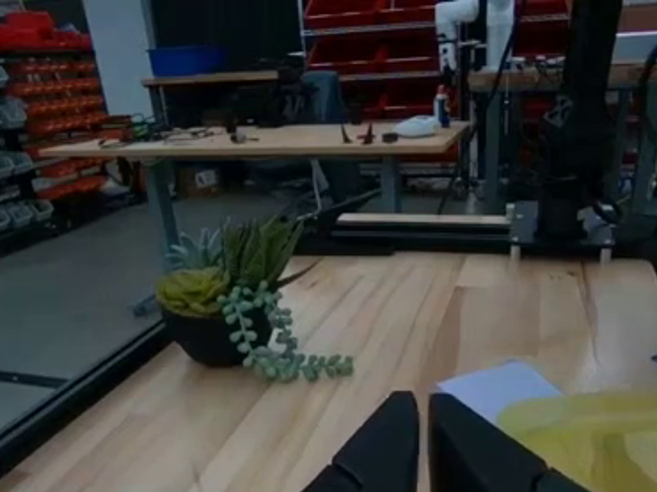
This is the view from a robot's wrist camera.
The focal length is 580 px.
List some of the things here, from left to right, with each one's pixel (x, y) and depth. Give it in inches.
1. blue storage bin: [178, 61], 138.3 in
2. potted succulent plant: [221, 299], 18.6 in
3. wooden workbench: [311, 141], 87.1 in
4. red storage bin: [350, 55], 140.3 in
5. red storage bin: [370, 96], 141.3 in
6. red storage bin: [403, 54], 139.2 in
7. red storage bin: [403, 100], 141.0 in
8. white paper: [490, 391], 17.1 in

